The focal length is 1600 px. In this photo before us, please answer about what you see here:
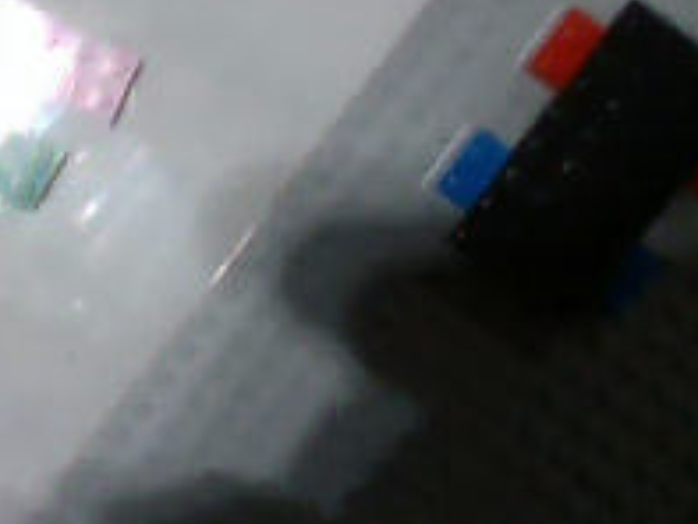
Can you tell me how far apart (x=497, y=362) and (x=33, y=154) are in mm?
109

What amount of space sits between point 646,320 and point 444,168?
5.5 cm

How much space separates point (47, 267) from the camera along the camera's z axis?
0.34 m

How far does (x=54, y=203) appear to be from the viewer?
1.103 ft

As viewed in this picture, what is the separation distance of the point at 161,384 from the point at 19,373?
3.1 cm

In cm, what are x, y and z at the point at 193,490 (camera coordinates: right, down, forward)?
(-3.3, 4.9, 34.5)

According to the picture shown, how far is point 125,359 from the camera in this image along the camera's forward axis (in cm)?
34.1

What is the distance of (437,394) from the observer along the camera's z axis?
35.1 cm

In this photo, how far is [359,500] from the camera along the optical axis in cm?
35.0

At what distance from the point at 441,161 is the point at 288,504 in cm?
8.1

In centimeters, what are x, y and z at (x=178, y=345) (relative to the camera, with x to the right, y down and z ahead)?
(-3.6, 1.8, 34.2)

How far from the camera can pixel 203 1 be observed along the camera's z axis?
338 mm

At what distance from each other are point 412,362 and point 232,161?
5.8cm

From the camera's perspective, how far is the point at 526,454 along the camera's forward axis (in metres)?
0.35

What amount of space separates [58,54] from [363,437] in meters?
0.10

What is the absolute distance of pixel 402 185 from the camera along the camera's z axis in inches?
13.64

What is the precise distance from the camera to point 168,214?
0.34m

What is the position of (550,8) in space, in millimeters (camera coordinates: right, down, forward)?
(42, -54, 348)
